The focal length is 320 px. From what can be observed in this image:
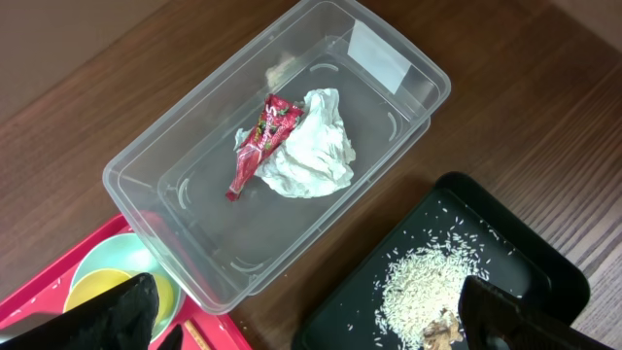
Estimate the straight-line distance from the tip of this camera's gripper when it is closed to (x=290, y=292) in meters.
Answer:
0.292

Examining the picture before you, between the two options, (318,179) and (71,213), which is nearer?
(318,179)

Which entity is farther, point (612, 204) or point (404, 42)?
point (612, 204)

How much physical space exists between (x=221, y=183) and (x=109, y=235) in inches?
5.97

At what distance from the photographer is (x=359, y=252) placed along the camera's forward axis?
0.376 metres

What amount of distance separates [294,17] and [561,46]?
377 millimetres

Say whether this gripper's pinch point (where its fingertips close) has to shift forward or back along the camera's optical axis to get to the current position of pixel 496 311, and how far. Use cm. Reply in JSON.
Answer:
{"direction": "back", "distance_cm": 1.8}

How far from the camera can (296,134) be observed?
369 millimetres

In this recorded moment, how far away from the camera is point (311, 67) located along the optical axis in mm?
438

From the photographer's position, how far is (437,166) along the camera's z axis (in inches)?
15.70

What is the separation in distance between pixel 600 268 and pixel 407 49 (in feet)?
1.095

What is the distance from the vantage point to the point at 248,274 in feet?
1.213

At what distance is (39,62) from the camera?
465 millimetres

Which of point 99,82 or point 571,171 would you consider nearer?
point 571,171

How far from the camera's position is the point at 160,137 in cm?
32.4

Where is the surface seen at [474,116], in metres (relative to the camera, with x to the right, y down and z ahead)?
(0.220, -0.077, 0.414)

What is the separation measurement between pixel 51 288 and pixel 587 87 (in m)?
0.730

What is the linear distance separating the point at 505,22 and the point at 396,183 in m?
0.293

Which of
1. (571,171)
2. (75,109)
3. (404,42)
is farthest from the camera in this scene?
(75,109)

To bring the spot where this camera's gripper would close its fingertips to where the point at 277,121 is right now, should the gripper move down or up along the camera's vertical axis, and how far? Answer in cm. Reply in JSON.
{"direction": "up", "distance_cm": 9.9}

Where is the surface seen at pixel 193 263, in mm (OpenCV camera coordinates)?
(-115, 90, 316)

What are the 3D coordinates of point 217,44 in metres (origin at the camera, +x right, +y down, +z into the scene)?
(-0.133, -0.191, 0.460)

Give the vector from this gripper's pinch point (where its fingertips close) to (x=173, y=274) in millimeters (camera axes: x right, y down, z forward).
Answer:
(-118, 53, 180)

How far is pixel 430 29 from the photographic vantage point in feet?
1.484

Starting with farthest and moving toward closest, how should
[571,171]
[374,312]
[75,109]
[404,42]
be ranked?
[75,109], [571,171], [374,312], [404,42]

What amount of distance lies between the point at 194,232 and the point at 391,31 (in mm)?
323

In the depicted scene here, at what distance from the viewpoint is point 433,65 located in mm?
316
